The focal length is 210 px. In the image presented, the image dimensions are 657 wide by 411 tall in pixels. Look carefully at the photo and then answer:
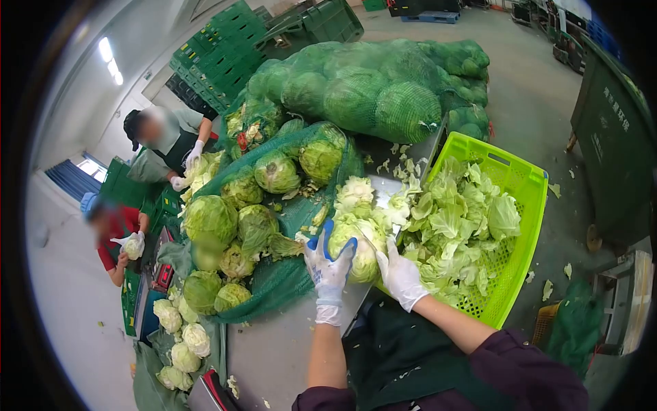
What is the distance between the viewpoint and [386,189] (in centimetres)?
59.3

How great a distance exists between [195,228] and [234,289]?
8.77 inches

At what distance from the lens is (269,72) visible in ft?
2.047

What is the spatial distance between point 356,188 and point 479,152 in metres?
0.489

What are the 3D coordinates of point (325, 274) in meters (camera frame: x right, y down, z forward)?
(-0.041, 0.109, 0.386)

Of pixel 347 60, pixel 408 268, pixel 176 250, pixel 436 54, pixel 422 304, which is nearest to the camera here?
pixel 422 304

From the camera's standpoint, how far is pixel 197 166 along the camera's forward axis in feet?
3.012

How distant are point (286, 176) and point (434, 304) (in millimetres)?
547

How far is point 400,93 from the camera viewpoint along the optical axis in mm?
378

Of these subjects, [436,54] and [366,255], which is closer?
[366,255]

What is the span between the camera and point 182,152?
0.960 m

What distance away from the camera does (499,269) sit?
583 mm

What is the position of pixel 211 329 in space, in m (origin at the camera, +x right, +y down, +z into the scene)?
(-0.506, 0.419, 0.576)

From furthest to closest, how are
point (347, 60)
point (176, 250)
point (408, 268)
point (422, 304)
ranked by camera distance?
point (176, 250) > point (347, 60) > point (408, 268) > point (422, 304)

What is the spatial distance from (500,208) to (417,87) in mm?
389

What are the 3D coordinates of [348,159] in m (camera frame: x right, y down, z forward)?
(0.004, -0.155, 0.559)

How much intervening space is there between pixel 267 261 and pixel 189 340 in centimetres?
48.0

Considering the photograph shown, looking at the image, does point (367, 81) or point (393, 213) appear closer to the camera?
point (367, 81)

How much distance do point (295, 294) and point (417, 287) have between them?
1.131 ft

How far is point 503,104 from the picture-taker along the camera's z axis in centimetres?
125.9

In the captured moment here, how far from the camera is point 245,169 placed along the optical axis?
666 millimetres

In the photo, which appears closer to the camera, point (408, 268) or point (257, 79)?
point (408, 268)

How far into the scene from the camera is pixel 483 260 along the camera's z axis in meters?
0.624
